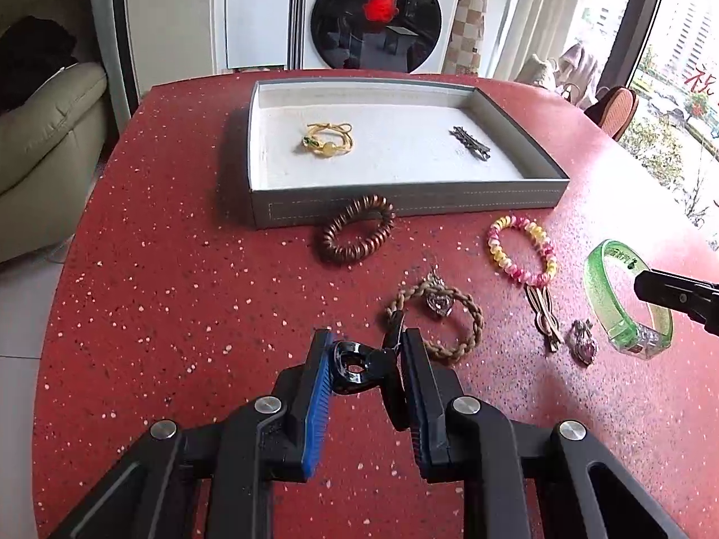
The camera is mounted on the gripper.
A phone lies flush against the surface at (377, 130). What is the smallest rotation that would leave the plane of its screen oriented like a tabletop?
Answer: 1°
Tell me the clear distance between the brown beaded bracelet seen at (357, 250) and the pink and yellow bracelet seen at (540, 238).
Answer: 8 cm
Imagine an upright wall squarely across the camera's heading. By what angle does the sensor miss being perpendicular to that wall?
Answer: 38°
